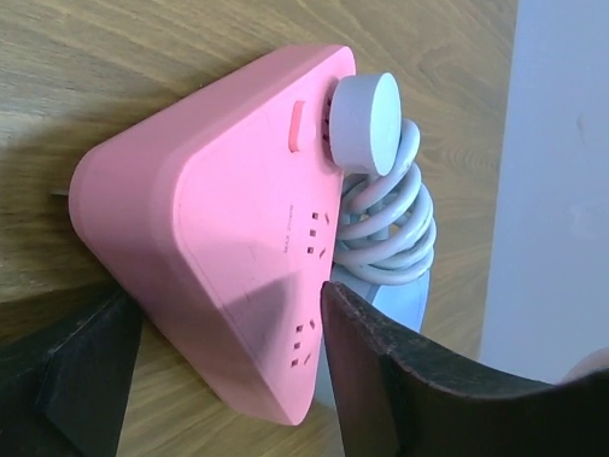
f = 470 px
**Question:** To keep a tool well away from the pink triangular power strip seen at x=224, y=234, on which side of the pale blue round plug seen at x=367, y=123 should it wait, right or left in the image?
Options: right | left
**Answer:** right

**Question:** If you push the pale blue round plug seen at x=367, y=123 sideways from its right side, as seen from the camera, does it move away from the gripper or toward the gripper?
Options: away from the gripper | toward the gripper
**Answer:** toward the gripper

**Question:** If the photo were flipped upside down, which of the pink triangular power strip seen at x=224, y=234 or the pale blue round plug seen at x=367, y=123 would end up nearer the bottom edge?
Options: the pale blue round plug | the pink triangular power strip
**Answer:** the pale blue round plug

